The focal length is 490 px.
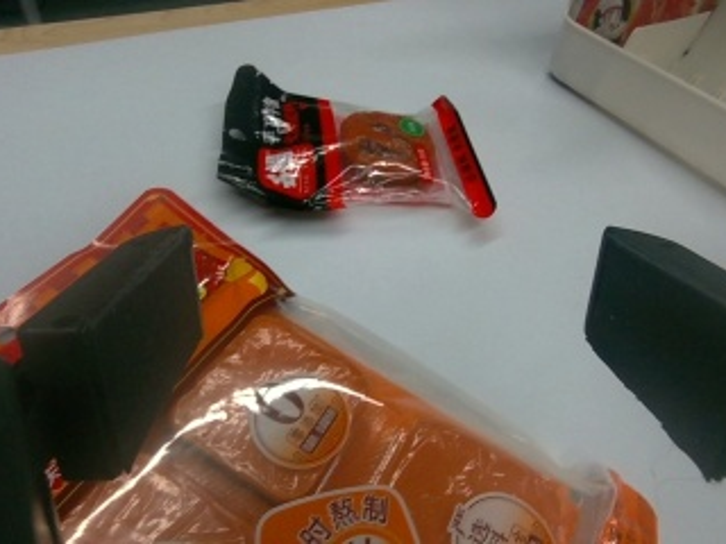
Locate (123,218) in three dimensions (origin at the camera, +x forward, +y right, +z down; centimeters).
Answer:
(22.9, -11.1, -2.5)

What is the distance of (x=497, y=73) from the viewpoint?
0.421 meters

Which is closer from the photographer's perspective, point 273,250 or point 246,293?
point 246,293

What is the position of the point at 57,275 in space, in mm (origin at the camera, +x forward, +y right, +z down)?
(208, -129, 1)

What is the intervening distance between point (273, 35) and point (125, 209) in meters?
0.238

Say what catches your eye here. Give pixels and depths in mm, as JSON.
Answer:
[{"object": "small red packet", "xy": [350, 155], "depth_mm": 282}]

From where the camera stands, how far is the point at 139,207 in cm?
23.2

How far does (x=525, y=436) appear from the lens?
0.207 m

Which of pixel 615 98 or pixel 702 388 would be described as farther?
pixel 615 98

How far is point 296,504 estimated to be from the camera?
0.157 m

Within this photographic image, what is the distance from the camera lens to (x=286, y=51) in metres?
0.385

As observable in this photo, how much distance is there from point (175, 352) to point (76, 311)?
0.022 m

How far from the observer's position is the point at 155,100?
316mm

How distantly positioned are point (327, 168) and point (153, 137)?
10.8 cm

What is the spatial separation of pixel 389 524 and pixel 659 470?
0.424 feet

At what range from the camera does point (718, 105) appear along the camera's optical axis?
32.8 cm

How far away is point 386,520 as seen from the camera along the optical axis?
0.157 metres

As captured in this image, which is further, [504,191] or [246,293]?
[504,191]
